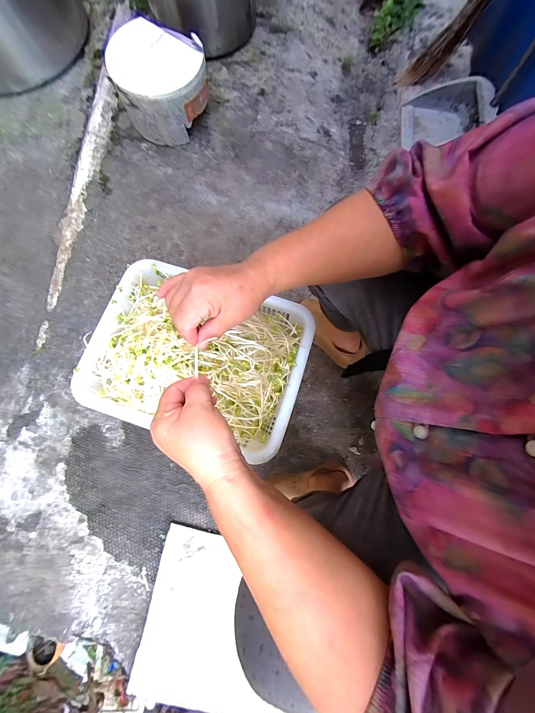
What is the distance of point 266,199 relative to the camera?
903 mm

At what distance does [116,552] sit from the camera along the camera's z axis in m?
0.648

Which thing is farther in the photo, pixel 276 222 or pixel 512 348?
pixel 276 222

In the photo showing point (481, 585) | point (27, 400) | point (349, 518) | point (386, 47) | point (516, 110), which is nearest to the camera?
point (481, 585)

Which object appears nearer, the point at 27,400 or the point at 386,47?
the point at 27,400

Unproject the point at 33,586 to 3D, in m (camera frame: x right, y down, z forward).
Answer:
(-0.578, 0.568, 0.644)

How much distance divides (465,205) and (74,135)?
135.9 centimetres

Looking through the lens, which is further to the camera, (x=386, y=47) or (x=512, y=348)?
(x=386, y=47)

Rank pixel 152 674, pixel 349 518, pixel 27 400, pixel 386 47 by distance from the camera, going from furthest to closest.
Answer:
pixel 386 47 > pixel 27 400 > pixel 152 674 > pixel 349 518

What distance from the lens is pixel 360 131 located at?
42.27 inches

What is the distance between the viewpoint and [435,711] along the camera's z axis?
0.156 meters

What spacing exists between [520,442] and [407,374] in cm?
9.1

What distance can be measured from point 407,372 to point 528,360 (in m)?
0.087

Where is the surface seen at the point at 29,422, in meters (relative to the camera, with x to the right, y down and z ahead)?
(-0.660, 0.183, 0.723)

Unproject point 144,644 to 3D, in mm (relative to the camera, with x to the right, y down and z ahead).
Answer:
(-282, 660, 596)

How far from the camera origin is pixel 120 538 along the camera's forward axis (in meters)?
0.655

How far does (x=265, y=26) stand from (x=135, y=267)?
56.88 inches

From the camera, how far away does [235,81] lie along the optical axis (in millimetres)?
1029

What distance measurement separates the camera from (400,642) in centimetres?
17.3

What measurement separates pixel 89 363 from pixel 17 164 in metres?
1.071

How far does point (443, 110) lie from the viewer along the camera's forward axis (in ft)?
3.210

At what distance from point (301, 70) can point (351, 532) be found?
1.579 meters

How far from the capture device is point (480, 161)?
0.211 meters
